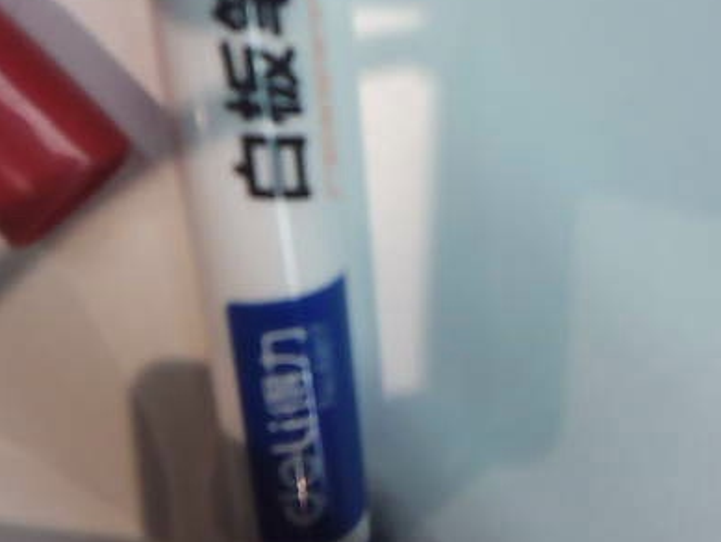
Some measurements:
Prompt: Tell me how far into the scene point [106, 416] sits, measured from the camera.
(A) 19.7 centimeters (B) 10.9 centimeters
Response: (B) 10.9 centimeters

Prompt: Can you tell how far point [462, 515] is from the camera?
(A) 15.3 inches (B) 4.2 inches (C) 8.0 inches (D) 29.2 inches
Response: (B) 4.2 inches

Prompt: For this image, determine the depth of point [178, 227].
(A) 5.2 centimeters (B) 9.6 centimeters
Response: (B) 9.6 centimeters

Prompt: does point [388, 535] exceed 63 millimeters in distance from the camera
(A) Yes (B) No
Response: (A) Yes

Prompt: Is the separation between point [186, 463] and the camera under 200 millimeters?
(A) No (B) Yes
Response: (B) Yes

